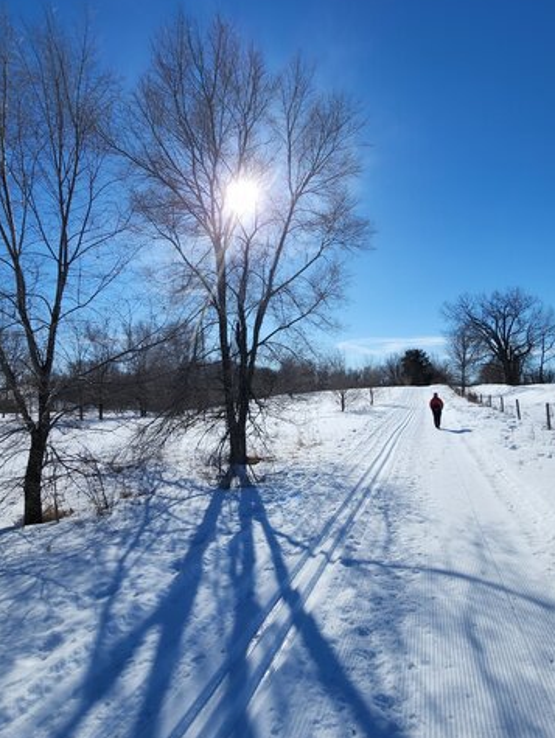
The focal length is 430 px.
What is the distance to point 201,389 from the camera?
32.0 ft

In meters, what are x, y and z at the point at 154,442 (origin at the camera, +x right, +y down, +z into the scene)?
(-2.64, 1.55, 9.32)

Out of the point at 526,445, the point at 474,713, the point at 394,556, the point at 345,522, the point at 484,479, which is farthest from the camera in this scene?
the point at 526,445

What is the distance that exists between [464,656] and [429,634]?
1.04 feet

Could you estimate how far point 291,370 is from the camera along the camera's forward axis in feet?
36.7

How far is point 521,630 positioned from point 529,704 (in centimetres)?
90

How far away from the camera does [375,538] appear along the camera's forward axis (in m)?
5.86

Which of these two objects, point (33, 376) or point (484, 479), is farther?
point (484, 479)

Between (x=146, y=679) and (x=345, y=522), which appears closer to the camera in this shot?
(x=146, y=679)

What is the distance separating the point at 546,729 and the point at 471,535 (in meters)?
3.26

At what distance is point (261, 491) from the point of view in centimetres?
881

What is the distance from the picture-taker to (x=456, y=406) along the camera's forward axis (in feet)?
112

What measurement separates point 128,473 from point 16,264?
4476mm

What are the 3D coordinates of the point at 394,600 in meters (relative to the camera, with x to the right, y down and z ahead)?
(1.09, 2.17, 4.21)

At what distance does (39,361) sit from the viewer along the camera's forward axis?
7.66m

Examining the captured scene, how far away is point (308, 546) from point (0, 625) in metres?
3.32

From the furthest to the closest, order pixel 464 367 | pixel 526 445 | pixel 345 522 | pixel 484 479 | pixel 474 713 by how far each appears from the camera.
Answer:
pixel 464 367, pixel 526 445, pixel 484 479, pixel 345 522, pixel 474 713

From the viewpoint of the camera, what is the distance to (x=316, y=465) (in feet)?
37.2

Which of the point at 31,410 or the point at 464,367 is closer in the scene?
the point at 31,410

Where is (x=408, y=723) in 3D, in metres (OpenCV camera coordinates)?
(0.79, 2.14, 2.75)

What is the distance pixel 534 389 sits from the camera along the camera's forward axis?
38.9 metres

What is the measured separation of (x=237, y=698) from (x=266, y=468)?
27.4ft

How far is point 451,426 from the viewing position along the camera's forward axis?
20134mm
